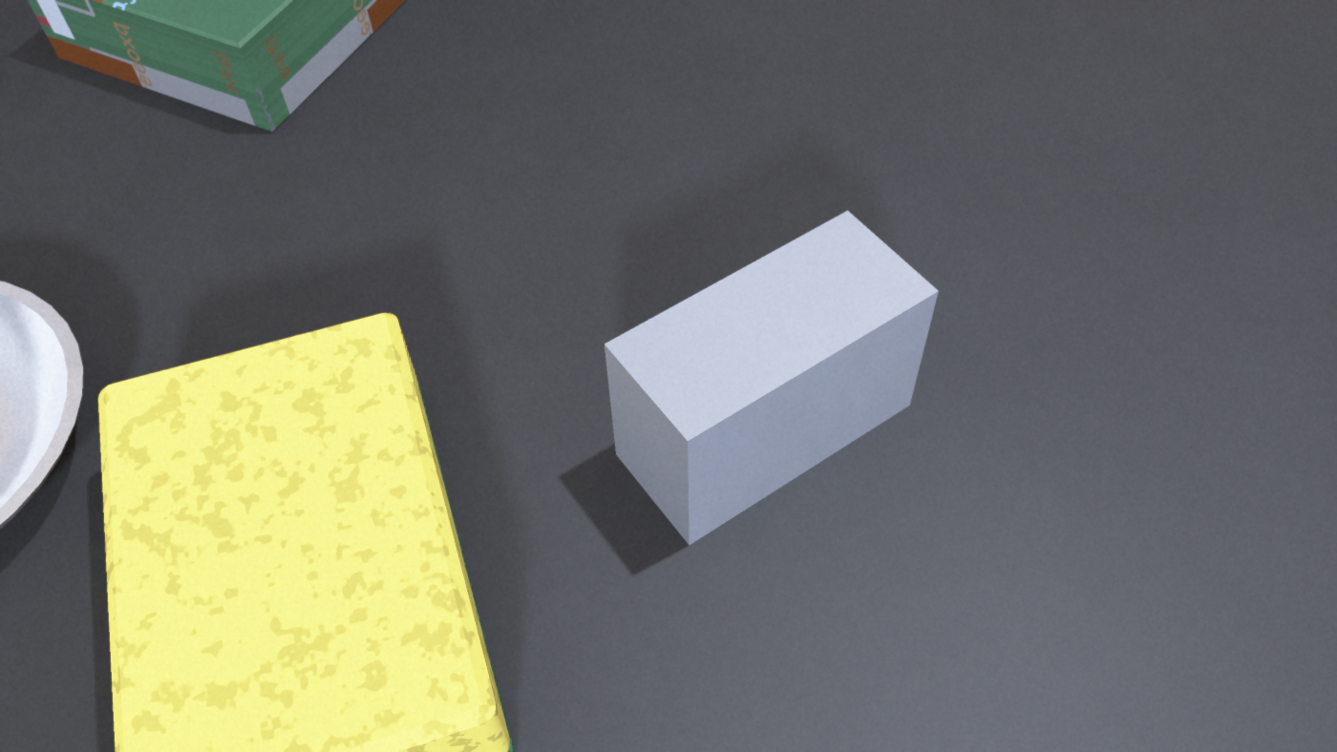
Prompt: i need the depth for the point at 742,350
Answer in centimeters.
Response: 20.3 cm

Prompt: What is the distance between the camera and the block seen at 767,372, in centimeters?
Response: 20.0 cm

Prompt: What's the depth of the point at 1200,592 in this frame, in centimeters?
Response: 21.2 cm

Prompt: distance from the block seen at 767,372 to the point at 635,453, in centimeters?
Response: 3.5 cm

